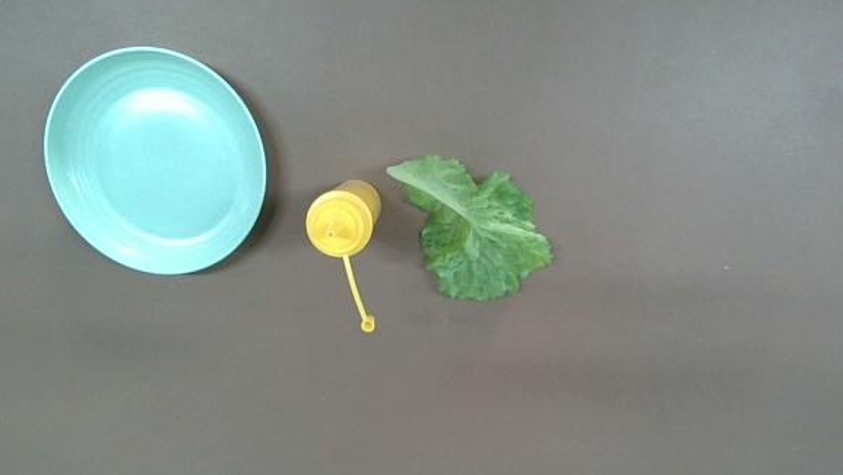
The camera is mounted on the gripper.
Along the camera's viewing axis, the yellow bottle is 0.390 metres out.
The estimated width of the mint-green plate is 0.198 metres.
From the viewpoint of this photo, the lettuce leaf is 0.530 metres away.
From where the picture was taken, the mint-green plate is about 0.520 metres away.
